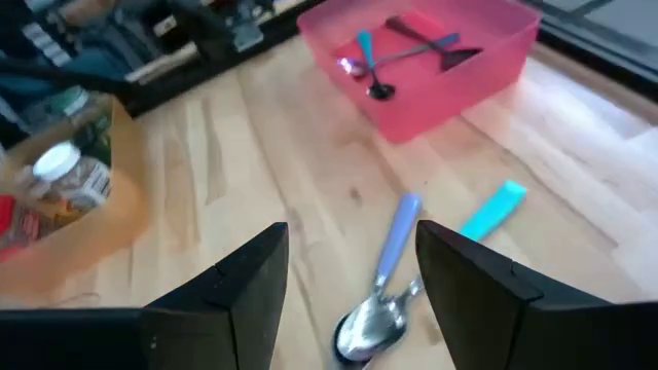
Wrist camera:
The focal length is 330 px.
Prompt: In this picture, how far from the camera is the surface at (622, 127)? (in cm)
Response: 30.3 cm.

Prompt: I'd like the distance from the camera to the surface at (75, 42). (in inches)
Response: 61.1 in.

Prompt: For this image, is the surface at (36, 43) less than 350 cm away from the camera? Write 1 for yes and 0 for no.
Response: 1

